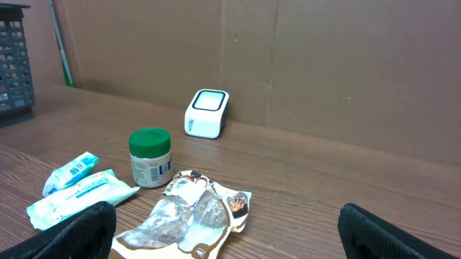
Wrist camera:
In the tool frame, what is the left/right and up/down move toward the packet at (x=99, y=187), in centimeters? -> left by 19 cm, then down by 15 cm
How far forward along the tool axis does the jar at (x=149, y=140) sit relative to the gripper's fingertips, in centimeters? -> 26 cm
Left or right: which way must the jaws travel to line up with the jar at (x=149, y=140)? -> left
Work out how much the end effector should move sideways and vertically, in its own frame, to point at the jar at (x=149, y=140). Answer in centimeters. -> left by 13 cm, then down by 10 cm
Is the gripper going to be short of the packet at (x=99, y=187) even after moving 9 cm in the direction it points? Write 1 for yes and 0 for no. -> 1
